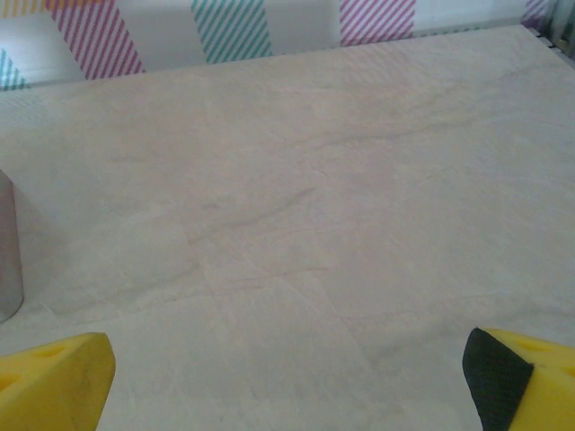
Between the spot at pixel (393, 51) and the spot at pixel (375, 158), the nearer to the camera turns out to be the spot at pixel (375, 158).
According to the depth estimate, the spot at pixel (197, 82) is 408 mm from the camera.
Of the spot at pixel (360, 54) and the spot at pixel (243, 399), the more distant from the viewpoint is the spot at pixel (360, 54).
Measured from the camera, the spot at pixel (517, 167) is 244 mm away.
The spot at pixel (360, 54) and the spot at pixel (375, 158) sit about 189 mm from each other.
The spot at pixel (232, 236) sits 238 mm from the camera.
